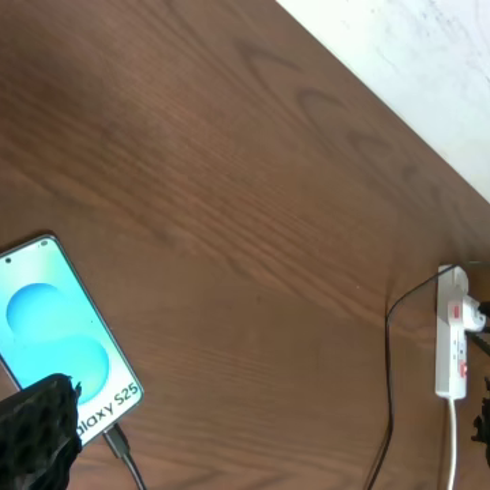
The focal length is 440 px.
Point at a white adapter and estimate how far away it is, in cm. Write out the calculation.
Position in the image: (458, 319)
Endpoints: (459, 398), (462, 268)
Apparent size = sqrt((462 - 459)^2 + (398 - 268)^2) = 130 px
Real size: about 20.0 cm
Depth = focal length * real size / apparent size = 440 * 20.0 / 130 = 67.7 cm
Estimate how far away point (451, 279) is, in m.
0.70
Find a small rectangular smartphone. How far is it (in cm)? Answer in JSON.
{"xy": [22, 293], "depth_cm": 30.0}
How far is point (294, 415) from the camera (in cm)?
46.3
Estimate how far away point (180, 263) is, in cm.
39.7
